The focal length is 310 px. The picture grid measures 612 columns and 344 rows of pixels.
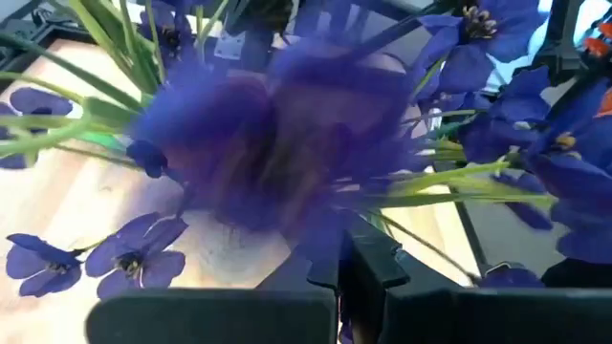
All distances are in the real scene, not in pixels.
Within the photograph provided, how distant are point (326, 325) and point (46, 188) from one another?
485mm

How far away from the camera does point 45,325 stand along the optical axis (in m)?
0.300

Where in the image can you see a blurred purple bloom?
(277, 152)

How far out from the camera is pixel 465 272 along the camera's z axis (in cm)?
44.4

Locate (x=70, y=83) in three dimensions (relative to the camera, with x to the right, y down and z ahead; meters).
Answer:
(-0.396, -0.152, 0.509)

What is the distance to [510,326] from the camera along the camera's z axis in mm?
35

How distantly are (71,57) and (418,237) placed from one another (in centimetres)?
66.3

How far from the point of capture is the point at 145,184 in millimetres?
423

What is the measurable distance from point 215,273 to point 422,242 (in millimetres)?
294

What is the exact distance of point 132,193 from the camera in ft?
1.344

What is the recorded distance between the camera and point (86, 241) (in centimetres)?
35.7

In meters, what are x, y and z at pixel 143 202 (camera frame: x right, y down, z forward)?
(-0.217, 0.036, 0.405)

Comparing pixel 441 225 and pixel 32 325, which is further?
pixel 441 225

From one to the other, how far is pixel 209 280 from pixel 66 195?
21.6 cm

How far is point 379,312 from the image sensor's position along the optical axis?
0.201ft

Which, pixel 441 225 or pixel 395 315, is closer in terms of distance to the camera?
pixel 395 315

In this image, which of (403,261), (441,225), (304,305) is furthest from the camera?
(441,225)

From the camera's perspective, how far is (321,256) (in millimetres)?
71
